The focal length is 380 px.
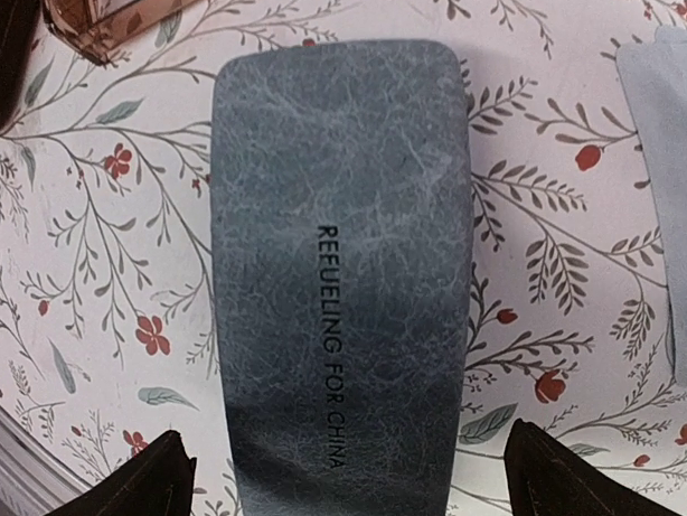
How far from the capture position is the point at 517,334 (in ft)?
0.381

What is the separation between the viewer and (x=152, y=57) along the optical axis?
0.130m

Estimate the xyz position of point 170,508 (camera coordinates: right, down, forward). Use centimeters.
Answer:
(-4.6, 6.7, 8.0)

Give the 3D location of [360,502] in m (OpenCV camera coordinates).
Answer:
(0.005, 0.070, 0.095)

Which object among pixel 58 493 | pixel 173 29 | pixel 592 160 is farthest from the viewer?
pixel 58 493

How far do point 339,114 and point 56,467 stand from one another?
0.852ft

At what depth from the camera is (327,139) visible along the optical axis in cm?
8.7

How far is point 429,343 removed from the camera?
0.288ft

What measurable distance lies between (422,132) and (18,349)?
0.783 feet

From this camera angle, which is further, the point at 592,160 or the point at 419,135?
the point at 592,160

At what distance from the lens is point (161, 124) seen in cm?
13.2

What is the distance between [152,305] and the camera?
140 mm

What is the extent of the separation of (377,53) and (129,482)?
0.115 meters

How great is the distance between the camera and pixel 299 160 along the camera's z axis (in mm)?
89

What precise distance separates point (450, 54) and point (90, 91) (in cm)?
15.6

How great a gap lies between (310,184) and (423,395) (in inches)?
2.30

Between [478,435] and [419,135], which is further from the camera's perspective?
[478,435]

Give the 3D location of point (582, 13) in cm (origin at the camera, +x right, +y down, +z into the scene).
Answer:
(8.7, -8.9, 10.0)

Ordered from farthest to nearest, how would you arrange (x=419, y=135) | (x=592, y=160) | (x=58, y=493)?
1. (x=58, y=493)
2. (x=592, y=160)
3. (x=419, y=135)

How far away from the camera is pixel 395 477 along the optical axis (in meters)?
0.093

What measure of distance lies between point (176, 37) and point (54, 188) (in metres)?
0.093

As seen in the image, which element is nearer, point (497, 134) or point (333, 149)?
point (333, 149)

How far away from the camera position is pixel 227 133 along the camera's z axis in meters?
0.092
